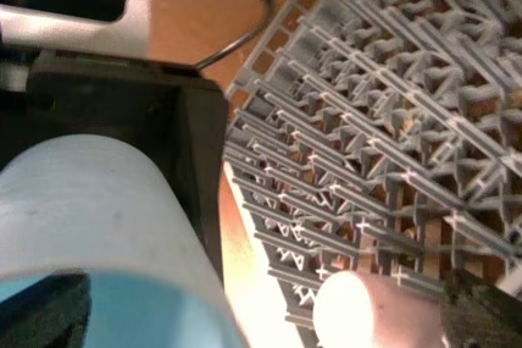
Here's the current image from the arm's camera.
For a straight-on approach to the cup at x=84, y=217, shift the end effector 4 centimetres to the left and 2 centimetres up.
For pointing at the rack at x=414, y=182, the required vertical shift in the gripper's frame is down.
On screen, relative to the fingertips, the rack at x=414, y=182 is higher.
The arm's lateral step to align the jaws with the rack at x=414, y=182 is 14 centimetres to the right.
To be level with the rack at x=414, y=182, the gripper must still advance 26 centimetres.
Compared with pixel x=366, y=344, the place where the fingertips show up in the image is higher.
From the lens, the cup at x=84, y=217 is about 8 centimetres away.
